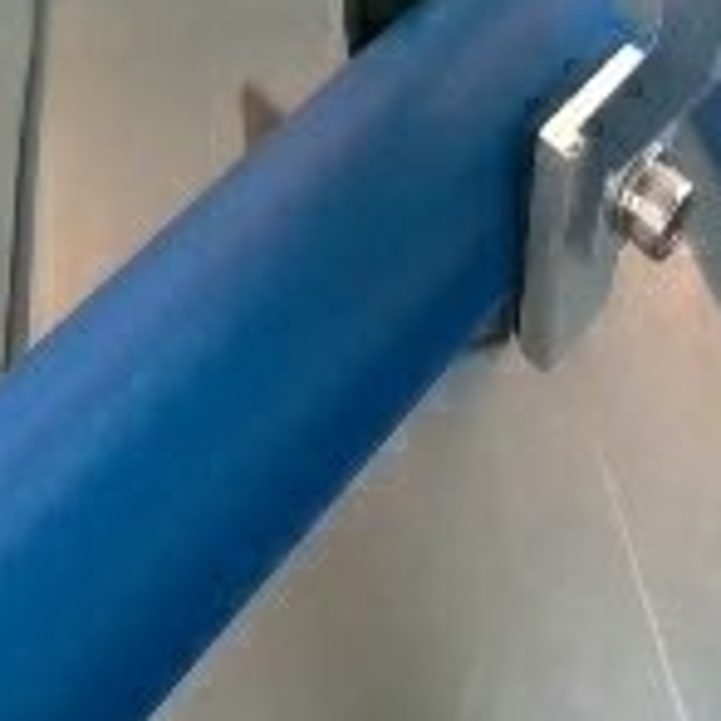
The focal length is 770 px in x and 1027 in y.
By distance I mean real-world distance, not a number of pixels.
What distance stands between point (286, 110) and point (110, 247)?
0.110 meters

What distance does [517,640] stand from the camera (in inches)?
11.24

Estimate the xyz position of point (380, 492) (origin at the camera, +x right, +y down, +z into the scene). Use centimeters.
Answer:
(0.9, 4.1, 31.8)

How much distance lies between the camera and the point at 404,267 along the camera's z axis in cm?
10.9

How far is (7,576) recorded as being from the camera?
9.1cm

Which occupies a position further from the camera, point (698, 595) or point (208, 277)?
point (698, 595)

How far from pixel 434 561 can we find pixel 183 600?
21.4 cm

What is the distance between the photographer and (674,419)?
1.056ft

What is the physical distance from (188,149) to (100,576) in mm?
348

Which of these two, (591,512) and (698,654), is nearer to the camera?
(698,654)

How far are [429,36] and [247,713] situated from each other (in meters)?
0.218

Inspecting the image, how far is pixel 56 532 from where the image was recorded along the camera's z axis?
9.3 cm

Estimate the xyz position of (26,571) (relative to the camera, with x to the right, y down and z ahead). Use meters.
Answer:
(-0.038, 0.018, 0.092)

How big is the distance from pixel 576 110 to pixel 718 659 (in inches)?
8.96

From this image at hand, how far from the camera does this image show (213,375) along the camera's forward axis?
0.100m

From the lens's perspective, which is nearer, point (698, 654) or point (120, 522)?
point (120, 522)

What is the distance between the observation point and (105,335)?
0.102 m

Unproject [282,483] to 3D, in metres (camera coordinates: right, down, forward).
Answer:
(-0.010, 0.012, 0.104)

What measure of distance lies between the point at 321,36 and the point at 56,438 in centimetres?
38.9

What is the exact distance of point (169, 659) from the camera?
10.0 centimetres

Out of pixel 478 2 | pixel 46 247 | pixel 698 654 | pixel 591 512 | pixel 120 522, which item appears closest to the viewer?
pixel 120 522

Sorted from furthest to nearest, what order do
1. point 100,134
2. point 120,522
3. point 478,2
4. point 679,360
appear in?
point 100,134 → point 679,360 → point 478,2 → point 120,522

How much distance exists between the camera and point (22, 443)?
0.096m
